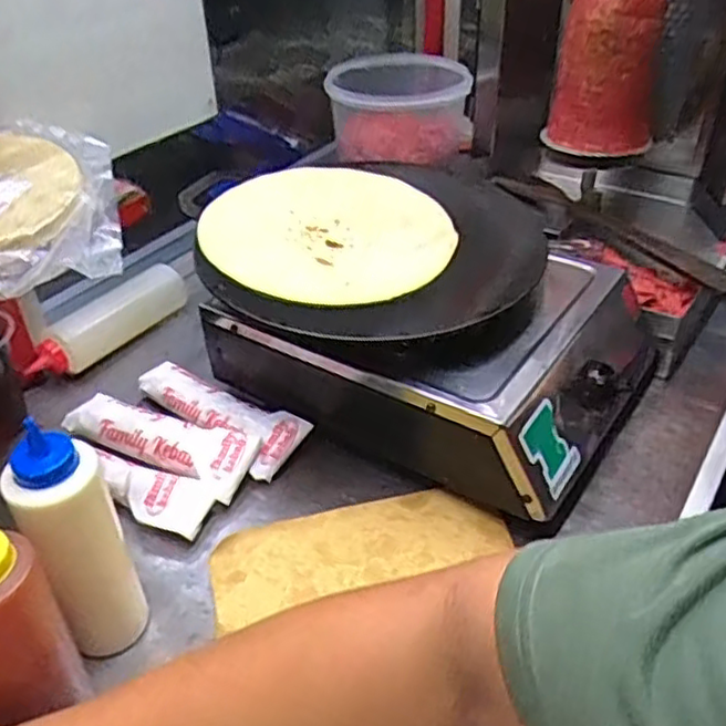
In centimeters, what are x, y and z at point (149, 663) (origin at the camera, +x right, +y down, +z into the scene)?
(-16.2, 22.9, 56.5)

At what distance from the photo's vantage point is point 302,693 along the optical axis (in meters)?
0.341

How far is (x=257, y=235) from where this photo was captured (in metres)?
0.734

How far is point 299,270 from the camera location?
69.5 cm

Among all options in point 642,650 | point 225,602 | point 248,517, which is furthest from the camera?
point 248,517

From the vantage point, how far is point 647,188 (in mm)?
1081

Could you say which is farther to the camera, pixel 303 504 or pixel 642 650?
pixel 303 504

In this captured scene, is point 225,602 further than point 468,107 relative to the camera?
No

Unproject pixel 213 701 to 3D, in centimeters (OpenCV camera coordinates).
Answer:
(-7.0, 15.7, 34.4)

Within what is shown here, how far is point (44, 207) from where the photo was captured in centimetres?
47.5

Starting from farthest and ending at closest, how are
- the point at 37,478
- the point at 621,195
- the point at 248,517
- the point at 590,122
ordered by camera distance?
the point at 621,195, the point at 590,122, the point at 248,517, the point at 37,478

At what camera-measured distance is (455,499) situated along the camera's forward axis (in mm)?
662

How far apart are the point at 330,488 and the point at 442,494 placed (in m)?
0.104

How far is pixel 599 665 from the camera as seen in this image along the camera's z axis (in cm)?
28.1

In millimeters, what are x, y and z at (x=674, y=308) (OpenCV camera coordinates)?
(344, -60, 819)

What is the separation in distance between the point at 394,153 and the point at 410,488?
23.43 inches

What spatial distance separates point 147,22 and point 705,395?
2.407 feet

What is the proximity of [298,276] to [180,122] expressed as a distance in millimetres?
384

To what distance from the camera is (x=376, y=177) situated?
80.7cm

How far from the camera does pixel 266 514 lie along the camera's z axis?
2.183 ft

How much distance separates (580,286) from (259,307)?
1.103 feet

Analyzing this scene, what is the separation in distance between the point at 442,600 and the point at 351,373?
0.330 m

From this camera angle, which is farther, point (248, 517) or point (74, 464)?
point (248, 517)
